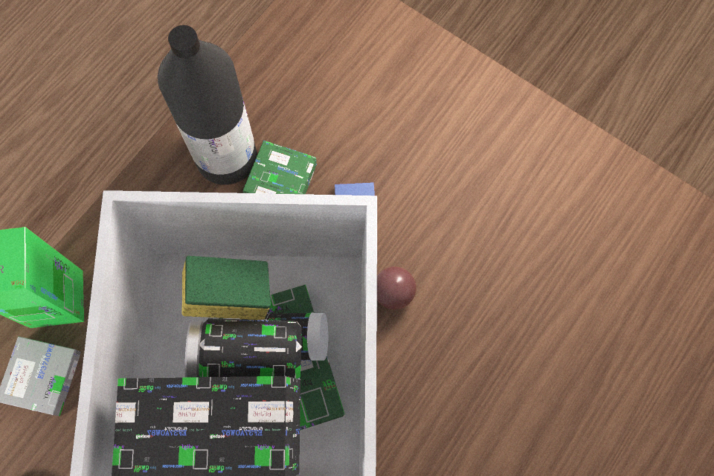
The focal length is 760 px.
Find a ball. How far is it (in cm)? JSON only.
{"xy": [395, 288], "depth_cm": 97.0}
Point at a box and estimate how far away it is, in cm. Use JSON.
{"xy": [39, 375], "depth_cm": 95.9}
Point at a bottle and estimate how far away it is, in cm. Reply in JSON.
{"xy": [207, 106], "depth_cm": 84.3}
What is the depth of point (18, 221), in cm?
181.1
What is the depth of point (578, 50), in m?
1.978
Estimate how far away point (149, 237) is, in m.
0.958
